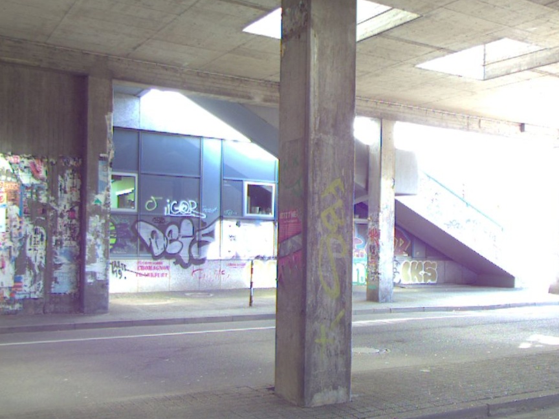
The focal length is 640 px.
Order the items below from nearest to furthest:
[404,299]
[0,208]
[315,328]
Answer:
[315,328]
[0,208]
[404,299]

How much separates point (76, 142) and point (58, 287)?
8.86 ft

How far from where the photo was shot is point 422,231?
20.6 meters

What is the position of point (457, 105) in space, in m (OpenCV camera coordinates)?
(4.76, -2.65, 16.95)

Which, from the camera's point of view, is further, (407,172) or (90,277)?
(407,172)

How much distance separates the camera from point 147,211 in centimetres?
1678

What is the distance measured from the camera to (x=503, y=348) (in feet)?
26.0

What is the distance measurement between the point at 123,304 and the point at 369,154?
7057 millimetres

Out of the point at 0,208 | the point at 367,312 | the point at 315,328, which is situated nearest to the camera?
the point at 315,328

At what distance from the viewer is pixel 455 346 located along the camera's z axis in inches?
337

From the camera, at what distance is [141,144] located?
16685 mm

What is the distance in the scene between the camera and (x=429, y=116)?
16750 mm

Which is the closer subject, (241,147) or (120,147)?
(120,147)

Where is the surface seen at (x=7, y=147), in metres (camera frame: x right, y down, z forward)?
(-4.98, -1.08, 11.96)

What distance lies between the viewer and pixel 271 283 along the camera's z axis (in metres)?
5.57

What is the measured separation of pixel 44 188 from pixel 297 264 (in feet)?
27.5

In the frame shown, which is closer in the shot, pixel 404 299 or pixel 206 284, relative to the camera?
pixel 404 299

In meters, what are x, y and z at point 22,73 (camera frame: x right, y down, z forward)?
(-4.73, -2.42, 12.13)

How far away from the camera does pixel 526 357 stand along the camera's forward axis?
7.20m

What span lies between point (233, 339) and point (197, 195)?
8.56 meters

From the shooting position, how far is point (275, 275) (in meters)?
5.53

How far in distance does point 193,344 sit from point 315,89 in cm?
477

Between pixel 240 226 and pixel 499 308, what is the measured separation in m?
7.41
